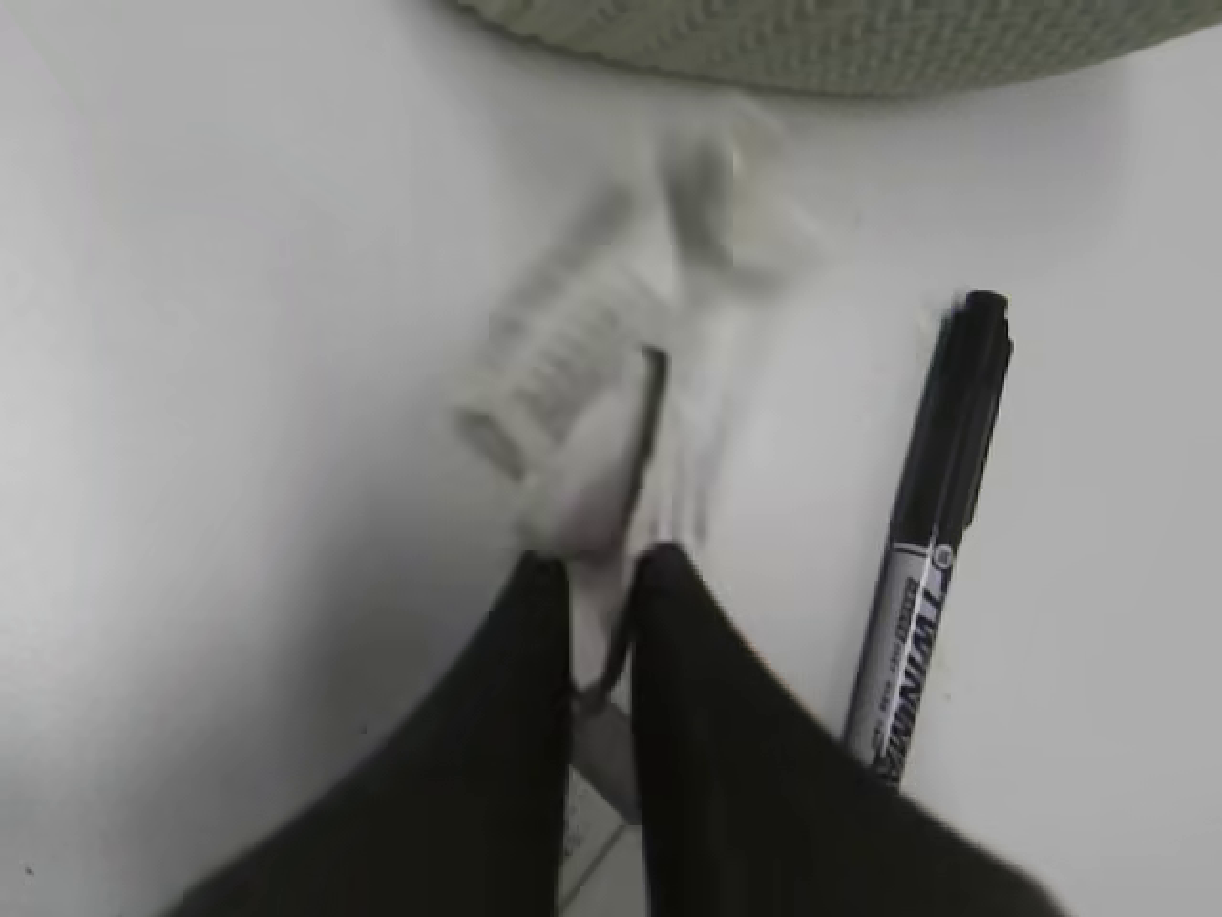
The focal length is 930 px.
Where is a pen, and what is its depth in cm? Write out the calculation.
Pixel: (951, 430)
Edges: (891, 526), (959, 544)
Span in the image = √((959 − 891)² + (544 − 526)²) = 70 px
Actual span ≈ 1.2 cm
Depth = focal length × actual span ÷ span in the image = 930 × 1.2 ÷ 70 = 15.9 cm
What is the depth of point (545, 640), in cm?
9.3
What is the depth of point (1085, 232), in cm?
19.1
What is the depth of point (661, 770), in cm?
9.3
